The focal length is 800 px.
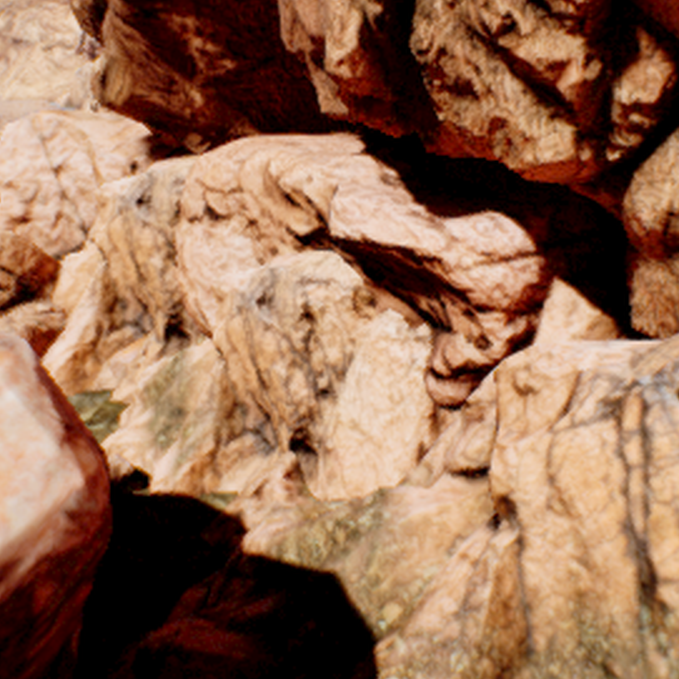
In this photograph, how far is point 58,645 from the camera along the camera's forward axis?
34.3 feet

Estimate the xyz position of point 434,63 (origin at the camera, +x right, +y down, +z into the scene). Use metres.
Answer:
(2.07, -6.11, 16.99)

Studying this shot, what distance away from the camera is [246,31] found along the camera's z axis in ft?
91.2

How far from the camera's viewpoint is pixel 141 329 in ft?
117

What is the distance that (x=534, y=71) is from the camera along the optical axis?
14593 mm

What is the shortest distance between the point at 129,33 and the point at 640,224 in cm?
2194

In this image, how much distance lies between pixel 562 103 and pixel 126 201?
23.3 m

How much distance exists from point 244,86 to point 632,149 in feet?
60.6

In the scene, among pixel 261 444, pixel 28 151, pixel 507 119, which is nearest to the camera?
pixel 507 119

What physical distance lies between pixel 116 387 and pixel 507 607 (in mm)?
23898

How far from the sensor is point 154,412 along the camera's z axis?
95.4 ft

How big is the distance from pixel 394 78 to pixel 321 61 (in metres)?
4.61

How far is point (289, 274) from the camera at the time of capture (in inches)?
968

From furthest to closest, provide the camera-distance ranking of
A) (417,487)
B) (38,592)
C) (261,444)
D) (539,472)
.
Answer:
1. (261,444)
2. (417,487)
3. (539,472)
4. (38,592)

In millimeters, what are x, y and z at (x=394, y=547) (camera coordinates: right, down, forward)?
(1033, 3882, 16225)

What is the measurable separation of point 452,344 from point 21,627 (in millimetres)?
14549

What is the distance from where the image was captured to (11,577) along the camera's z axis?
28.3 ft

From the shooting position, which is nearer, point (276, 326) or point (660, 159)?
point (660, 159)

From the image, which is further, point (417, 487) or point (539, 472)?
point (417, 487)

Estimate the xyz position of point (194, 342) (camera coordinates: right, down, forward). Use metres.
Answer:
(-6.09, -0.10, 33.46)

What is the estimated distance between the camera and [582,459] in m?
13.9

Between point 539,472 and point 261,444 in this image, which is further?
point 261,444

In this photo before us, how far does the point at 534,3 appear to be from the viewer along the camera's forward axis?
46.6ft
